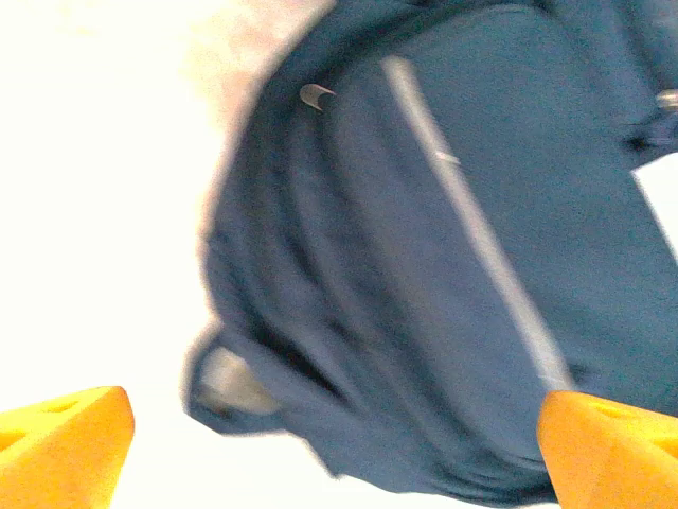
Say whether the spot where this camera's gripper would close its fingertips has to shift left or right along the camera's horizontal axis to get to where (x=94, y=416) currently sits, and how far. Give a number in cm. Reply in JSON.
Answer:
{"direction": "left", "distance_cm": 4.7}

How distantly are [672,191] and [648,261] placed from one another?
0.15 m

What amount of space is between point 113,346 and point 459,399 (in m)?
0.20

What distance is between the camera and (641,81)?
0.24 metres

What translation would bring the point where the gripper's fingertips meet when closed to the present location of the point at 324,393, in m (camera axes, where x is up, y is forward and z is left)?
(-0.040, 0.134, 0.005)

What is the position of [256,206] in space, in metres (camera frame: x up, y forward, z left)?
(0.029, 0.232, 0.042)

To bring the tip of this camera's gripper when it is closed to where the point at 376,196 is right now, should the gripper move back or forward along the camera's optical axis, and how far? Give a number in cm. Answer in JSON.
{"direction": "forward", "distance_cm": 10.6}

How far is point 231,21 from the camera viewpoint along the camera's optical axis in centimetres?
27.1

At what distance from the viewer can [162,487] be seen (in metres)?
0.24

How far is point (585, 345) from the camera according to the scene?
211 mm

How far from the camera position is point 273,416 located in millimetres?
253

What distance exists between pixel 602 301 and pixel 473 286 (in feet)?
0.26

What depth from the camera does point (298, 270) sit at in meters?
0.22

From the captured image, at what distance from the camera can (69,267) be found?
0.803ft

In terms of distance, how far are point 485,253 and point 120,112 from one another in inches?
9.04

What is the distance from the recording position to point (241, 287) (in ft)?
0.78

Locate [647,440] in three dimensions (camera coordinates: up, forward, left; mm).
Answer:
(-30, 69, -53)

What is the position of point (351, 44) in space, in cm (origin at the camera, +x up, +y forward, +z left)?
(12.0, 23.3, -1.1)

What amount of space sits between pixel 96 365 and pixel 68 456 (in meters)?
0.20

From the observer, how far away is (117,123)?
255 millimetres

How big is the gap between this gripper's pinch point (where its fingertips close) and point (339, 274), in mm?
123

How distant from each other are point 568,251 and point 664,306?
0.07 meters
